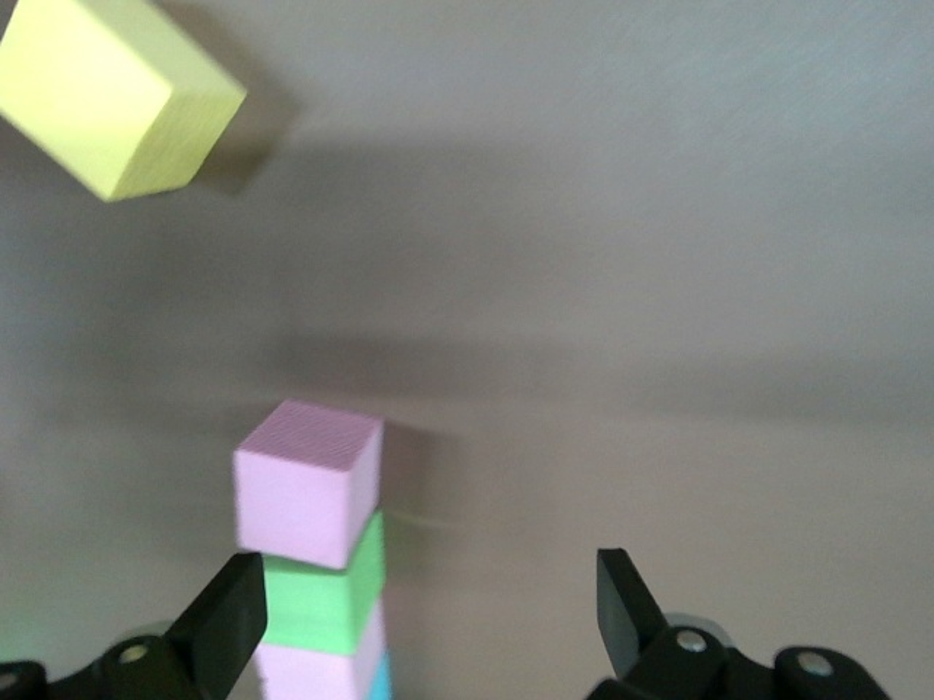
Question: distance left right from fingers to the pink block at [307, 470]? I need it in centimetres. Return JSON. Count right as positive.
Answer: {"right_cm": -6.8}

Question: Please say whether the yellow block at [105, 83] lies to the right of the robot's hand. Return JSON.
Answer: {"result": false}

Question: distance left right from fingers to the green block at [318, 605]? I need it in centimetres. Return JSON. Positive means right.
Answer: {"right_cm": -6.9}

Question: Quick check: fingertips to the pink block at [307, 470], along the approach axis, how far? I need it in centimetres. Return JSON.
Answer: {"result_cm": 11.1}

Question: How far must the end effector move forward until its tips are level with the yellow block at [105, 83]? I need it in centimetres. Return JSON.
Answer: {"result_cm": 7.4}

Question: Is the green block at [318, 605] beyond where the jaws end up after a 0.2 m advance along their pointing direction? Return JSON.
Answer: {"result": false}

